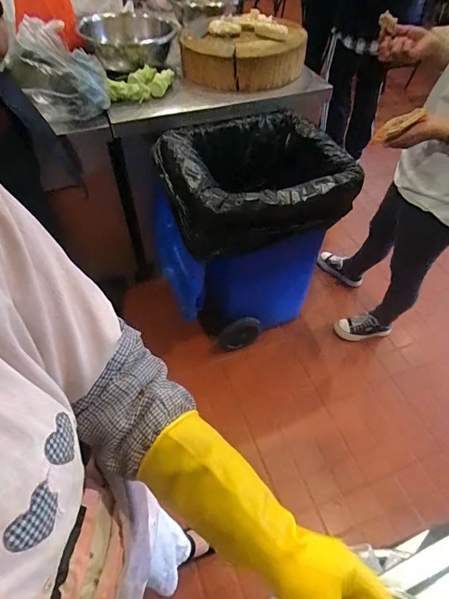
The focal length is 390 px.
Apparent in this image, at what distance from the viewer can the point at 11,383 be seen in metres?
0.227

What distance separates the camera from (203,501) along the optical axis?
32.3 cm

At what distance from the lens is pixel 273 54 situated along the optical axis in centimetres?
133.2

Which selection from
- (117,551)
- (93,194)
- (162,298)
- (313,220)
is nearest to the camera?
(117,551)

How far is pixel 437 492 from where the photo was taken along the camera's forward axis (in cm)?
119.9

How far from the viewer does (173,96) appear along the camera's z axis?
4.487 feet

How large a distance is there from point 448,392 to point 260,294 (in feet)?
2.648

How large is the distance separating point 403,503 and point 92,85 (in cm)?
156.5

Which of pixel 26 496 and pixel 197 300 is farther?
pixel 197 300

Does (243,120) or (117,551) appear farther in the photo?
(243,120)

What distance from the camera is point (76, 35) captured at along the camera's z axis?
4.318ft

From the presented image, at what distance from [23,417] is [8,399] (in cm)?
1.4

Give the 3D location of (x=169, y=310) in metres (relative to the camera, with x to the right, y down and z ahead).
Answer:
(-0.223, 0.045, 1.554)

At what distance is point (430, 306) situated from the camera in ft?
5.508

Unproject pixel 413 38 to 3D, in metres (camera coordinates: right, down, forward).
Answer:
(0.425, -0.589, 0.870)

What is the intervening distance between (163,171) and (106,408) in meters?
0.958

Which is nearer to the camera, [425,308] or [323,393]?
[323,393]

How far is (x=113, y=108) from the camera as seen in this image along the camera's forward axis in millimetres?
1249

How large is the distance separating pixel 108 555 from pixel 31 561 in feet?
0.532

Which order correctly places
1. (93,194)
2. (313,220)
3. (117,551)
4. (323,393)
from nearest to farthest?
(117,551), (313,220), (93,194), (323,393)

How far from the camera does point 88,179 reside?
1.247 metres

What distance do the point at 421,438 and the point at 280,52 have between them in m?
1.421

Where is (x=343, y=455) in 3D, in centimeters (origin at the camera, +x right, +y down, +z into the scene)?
(37.5, 49.0, 121.7)
